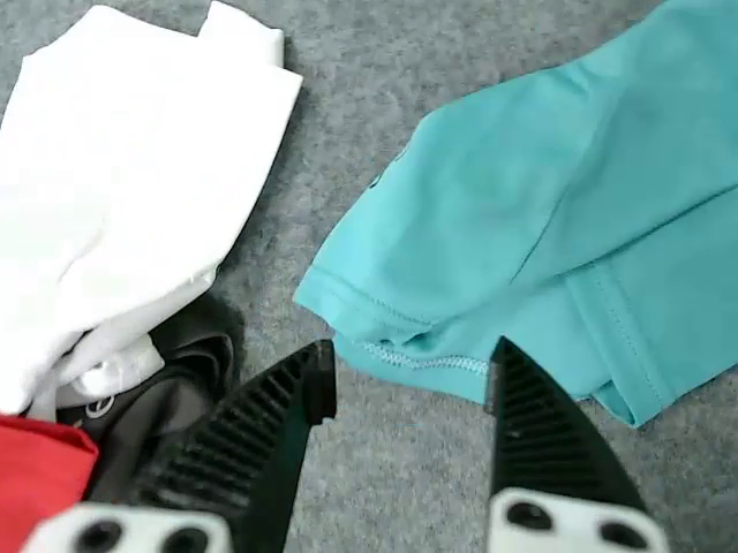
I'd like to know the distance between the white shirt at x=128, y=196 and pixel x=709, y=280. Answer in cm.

About 25.3 cm

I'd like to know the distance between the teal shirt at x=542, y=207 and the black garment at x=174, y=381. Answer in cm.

About 17.4 cm

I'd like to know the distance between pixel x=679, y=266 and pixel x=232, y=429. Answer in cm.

About 19.7 cm

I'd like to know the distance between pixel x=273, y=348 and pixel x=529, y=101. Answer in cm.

About 15.8 cm

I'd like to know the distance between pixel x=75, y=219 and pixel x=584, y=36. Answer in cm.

About 23.7 cm

